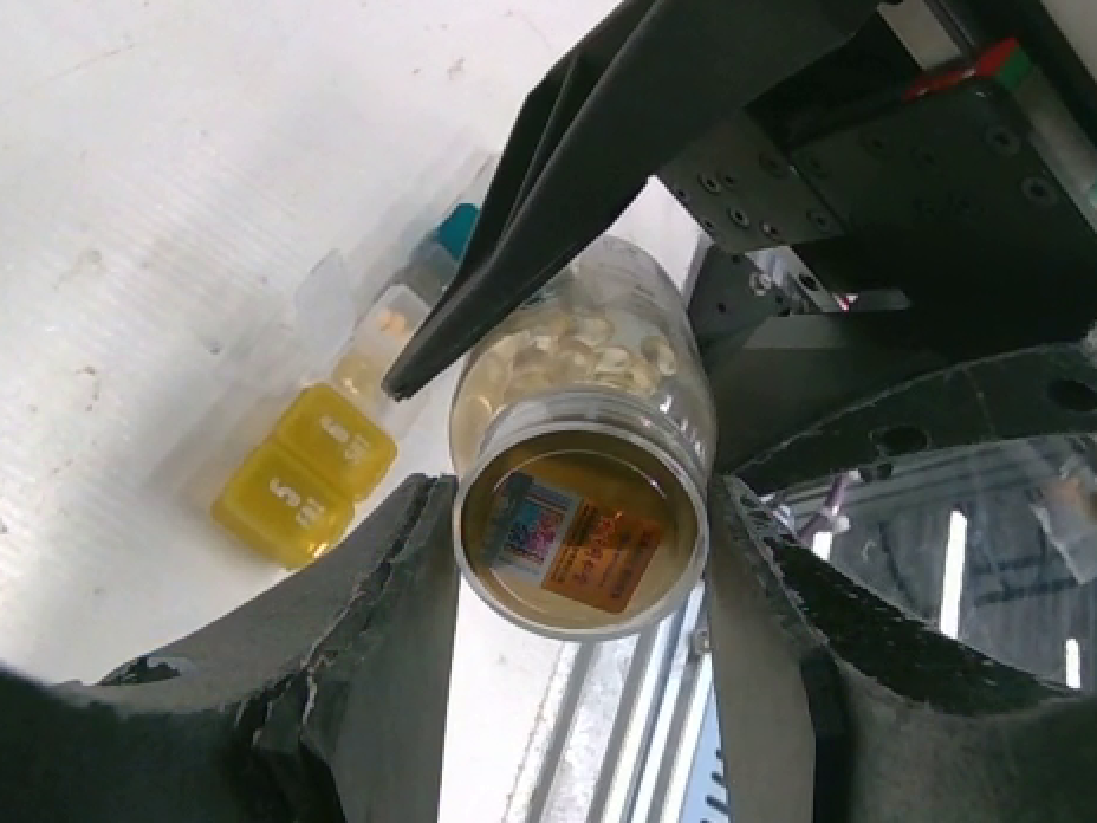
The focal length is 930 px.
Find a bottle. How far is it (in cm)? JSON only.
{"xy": [580, 426], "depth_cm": 13.7}
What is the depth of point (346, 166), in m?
0.40
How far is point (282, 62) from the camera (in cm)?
39.0
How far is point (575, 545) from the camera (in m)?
0.14
